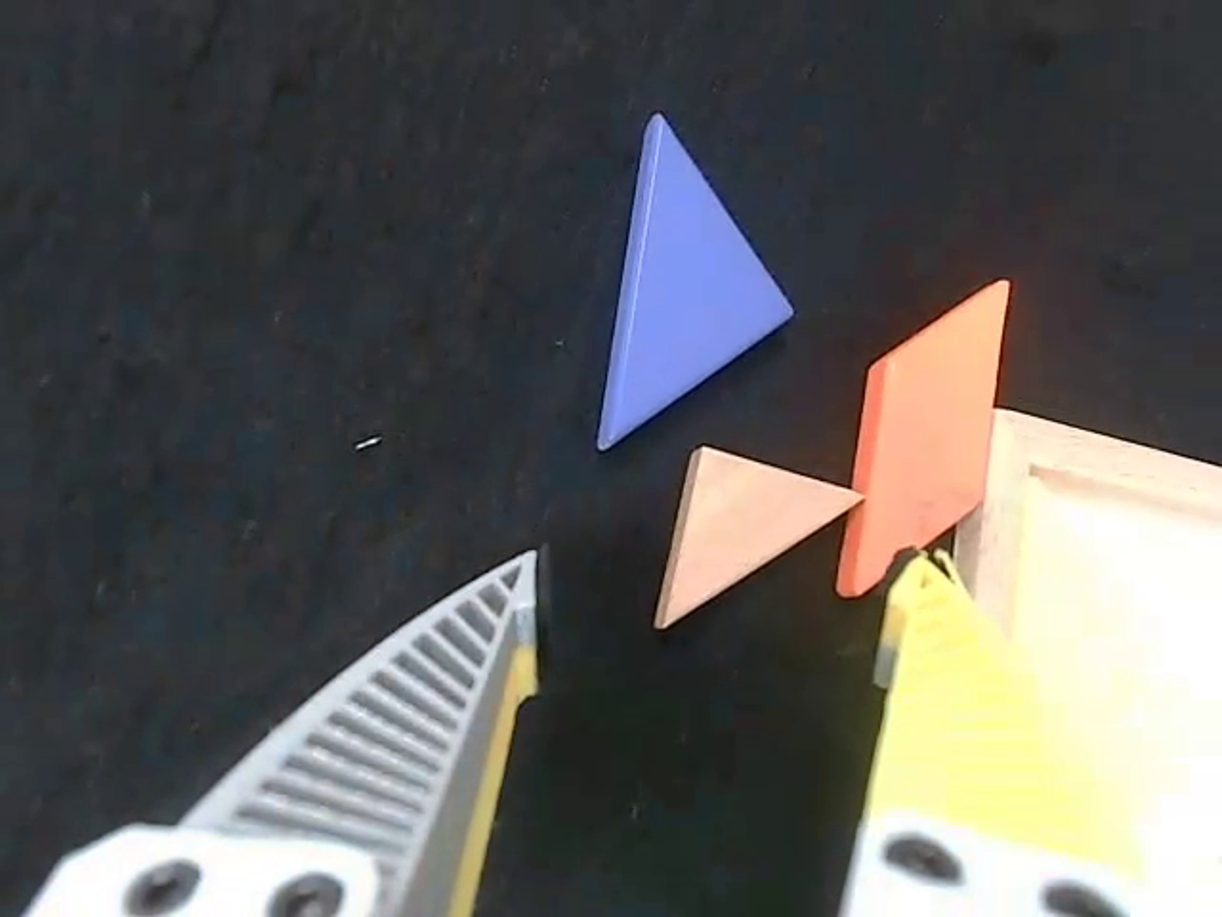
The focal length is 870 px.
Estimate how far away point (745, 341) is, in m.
0.17
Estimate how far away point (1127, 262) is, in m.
0.20
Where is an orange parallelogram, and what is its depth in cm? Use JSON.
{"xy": [930, 430], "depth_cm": 17.9}
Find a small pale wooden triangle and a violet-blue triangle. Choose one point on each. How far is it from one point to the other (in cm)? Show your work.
Small pale wooden triangle: pixel (736, 526), depth ≈ 16.7 cm
Violet-blue triangle: pixel (688, 287), depth ≈ 16.5 cm
Difference across the image ≈ 4.6 cm
Depth difference = 16.7 − 16.5 = 0.2 cm
Total distance = √(difference across the image² + depth difference²) = √(4.6² + 0.2²) = 4.6 cm
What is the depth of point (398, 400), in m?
0.16
